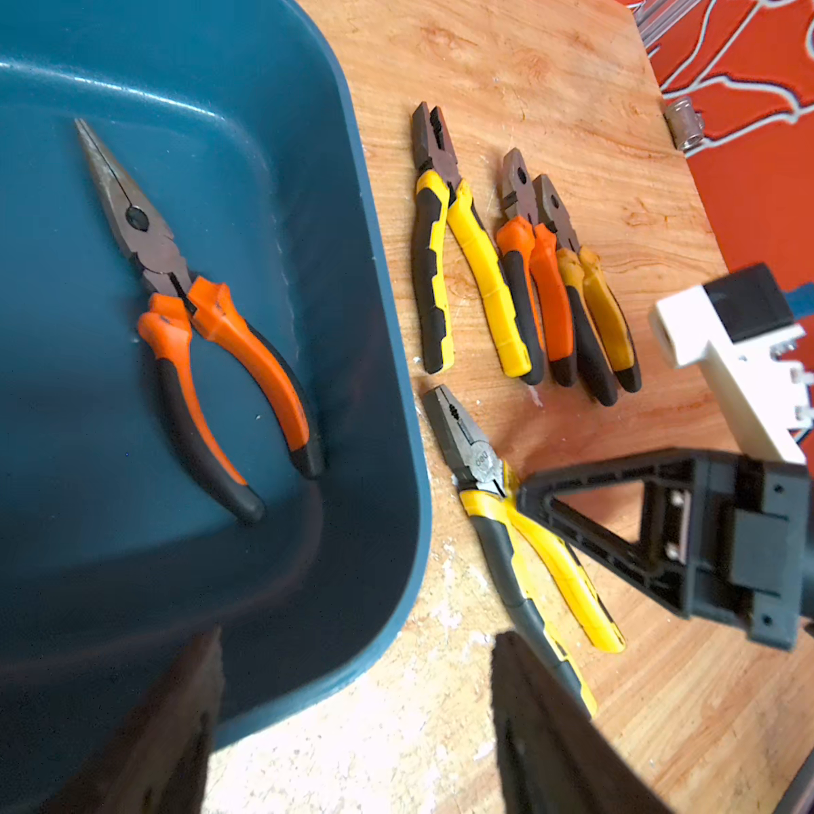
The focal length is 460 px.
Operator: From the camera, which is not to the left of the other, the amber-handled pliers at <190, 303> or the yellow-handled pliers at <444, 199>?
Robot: The yellow-handled pliers
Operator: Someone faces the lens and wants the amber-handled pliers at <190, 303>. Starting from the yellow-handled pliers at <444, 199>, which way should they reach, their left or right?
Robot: Right
